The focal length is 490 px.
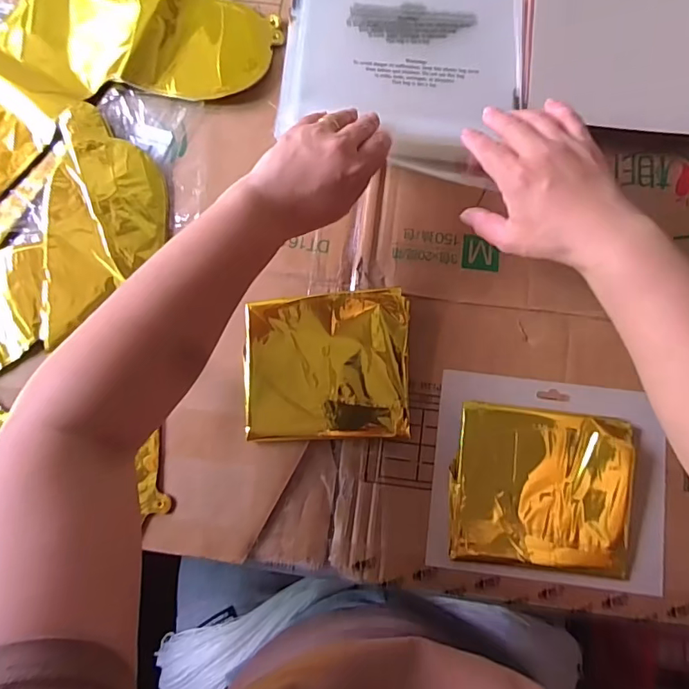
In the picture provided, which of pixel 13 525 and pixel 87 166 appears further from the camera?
pixel 87 166

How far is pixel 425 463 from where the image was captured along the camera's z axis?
1.386 ft

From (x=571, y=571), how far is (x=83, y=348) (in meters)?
0.409

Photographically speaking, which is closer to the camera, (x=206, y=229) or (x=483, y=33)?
(x=206, y=229)

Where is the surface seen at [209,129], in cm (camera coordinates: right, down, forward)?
(-13.5, -21.4, 48.3)

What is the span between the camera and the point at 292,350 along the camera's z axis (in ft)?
1.402

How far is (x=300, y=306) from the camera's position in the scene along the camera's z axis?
1.401ft

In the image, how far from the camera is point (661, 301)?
314 millimetres

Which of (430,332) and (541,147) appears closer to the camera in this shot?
(541,147)

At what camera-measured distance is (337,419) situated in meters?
0.425

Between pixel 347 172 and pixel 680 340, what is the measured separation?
252 mm

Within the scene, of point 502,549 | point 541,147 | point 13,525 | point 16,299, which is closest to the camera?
point 13,525

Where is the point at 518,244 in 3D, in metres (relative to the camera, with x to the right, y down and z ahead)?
(0.134, -0.076, 0.371)

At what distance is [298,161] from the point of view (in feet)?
1.155

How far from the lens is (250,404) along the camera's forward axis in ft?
1.396

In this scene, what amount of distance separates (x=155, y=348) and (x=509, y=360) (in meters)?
0.294

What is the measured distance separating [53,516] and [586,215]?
1.210 feet

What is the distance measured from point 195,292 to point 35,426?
122 mm

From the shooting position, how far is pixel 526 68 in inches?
17.66

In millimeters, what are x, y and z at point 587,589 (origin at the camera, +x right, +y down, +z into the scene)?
(203, 205, 406)

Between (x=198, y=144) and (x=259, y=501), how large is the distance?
34.5 centimetres

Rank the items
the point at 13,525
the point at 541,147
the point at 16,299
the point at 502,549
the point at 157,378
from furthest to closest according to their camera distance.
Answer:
the point at 16,299 > the point at 502,549 > the point at 541,147 > the point at 157,378 > the point at 13,525

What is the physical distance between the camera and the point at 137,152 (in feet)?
1.544
